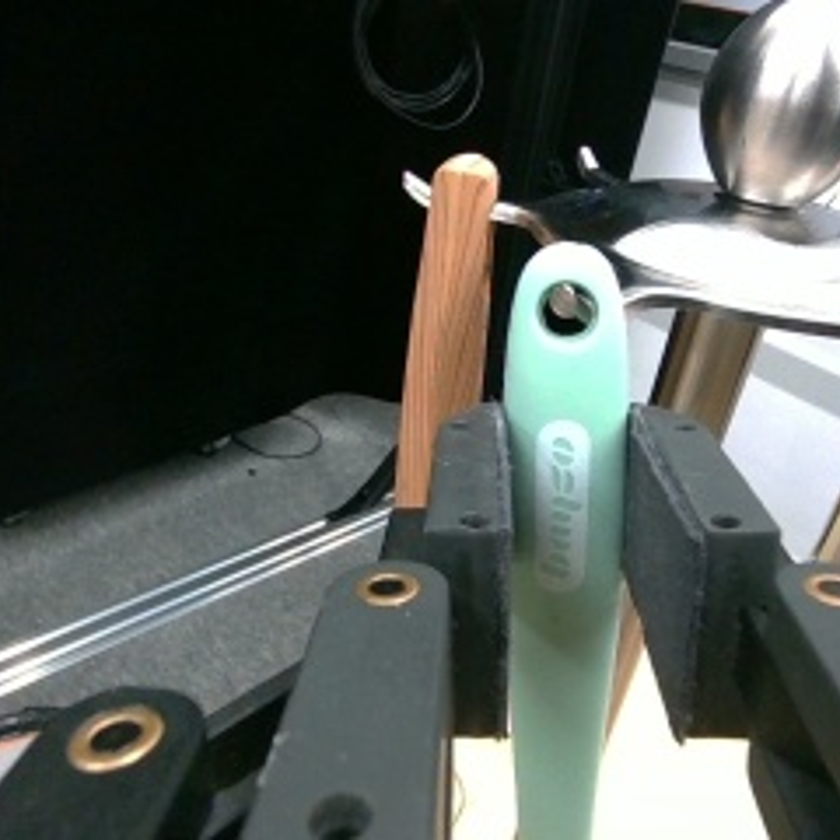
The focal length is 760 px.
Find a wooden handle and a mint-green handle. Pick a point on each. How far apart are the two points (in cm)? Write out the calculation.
Wooden handle: pixel (453, 299), depth ≈ 16.7 cm
Mint-green handle: pixel (565, 369), depth ≈ 10.0 cm
Offset across the image ≈ 2.7 cm
Depth offset = 16.7 − 10.0 = 6.7 cm
Straight-line distance = √(offset across the image² + depth offset²) = √(2.7² + 6.7²) = 7.2 cm
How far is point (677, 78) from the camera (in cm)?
147.2
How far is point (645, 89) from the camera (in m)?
1.362
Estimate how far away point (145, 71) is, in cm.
110.4
